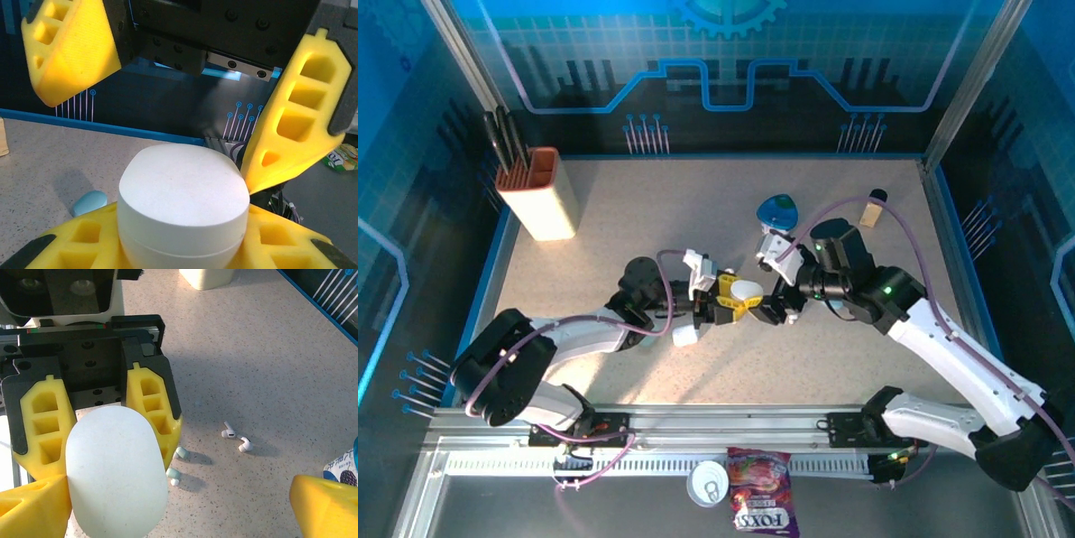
- Say whether the arm needs to shift left or right to align with the case at (114, 470). Tell me briefly.
- Left!
- What distance is the case at (114, 470) from the camera at in cm? Tell me briefly.
- About 9.1 cm from the camera.
